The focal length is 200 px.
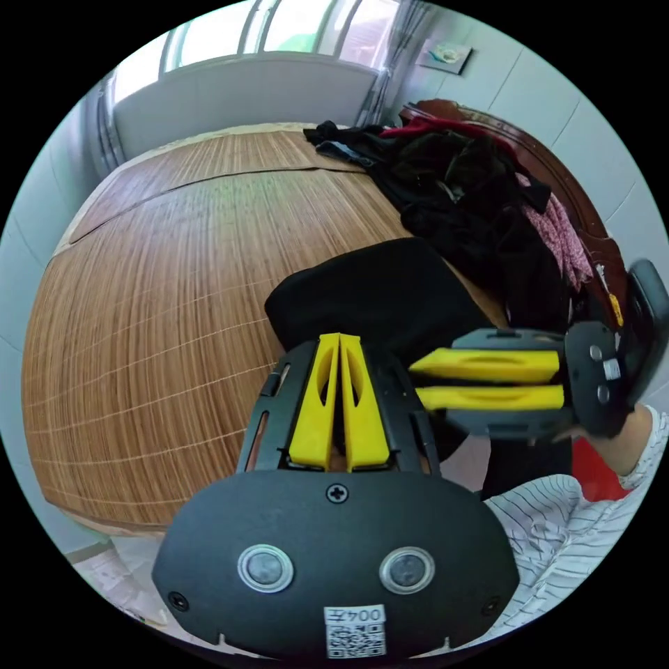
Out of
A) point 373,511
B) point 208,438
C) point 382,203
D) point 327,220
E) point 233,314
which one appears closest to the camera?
point 373,511

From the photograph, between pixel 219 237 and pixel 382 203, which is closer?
pixel 219 237

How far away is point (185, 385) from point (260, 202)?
428mm

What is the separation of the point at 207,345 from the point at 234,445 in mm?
143

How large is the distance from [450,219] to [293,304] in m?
0.586

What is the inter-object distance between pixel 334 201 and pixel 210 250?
0.332 metres

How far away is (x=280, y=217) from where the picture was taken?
378 millimetres

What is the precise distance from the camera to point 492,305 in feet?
1.452

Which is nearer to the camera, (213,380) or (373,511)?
(373,511)

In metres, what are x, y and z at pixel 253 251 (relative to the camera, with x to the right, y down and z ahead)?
(-0.158, -0.166, 0.325)

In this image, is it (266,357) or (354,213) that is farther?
(354,213)

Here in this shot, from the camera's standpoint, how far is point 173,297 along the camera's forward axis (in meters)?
0.258

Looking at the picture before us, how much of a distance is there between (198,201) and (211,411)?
1.652 ft

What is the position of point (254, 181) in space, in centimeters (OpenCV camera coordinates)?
(-23.6, -44.7, 41.6)

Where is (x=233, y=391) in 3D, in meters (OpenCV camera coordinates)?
(-0.137, 0.068, 0.232)

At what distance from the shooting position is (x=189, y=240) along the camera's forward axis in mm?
304

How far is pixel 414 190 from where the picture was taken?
1.725 ft

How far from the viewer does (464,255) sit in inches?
16.98

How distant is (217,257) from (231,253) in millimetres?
27

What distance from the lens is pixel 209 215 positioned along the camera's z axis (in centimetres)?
33.7

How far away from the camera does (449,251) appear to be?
444 mm

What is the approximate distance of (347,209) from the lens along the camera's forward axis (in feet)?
1.439

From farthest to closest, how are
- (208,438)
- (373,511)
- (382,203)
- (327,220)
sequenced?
(382,203) > (327,220) > (208,438) > (373,511)
